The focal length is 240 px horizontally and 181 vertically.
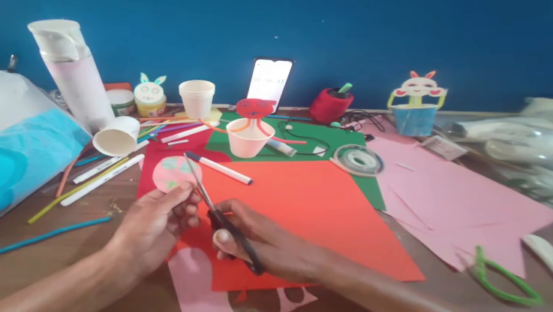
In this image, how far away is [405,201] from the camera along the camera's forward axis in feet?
1.50

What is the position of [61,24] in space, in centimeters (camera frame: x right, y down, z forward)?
(-26.0, -21.3, 19.7)

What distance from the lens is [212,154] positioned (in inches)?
16.30

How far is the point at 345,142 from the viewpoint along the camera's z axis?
0.52 m

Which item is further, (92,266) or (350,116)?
(350,116)

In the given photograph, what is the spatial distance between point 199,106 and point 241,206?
0.877 ft

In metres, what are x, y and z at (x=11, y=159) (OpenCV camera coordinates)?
(-0.308, 0.015, 0.212)

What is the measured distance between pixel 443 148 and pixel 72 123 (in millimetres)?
657

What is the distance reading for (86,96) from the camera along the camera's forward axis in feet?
0.96

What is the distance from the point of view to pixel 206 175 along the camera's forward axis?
379mm

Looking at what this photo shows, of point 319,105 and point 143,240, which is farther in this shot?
point 319,105

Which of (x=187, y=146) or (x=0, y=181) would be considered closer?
(x=0, y=181)

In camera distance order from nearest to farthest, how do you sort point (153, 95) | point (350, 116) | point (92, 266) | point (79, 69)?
point (92, 266), point (79, 69), point (153, 95), point (350, 116)

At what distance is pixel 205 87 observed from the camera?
41.3 cm

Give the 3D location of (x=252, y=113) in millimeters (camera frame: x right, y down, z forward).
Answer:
(-32, -79, 336)

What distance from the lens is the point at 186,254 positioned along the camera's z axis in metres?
0.30

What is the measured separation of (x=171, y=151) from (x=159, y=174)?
139 mm

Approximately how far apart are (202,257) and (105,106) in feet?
1.10

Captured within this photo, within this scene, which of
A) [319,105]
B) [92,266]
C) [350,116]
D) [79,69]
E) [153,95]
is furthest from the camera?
[350,116]

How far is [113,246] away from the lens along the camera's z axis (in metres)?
0.21

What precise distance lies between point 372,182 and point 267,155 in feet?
0.56

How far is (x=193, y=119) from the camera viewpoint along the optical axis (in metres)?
0.46

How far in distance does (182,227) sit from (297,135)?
0.32m
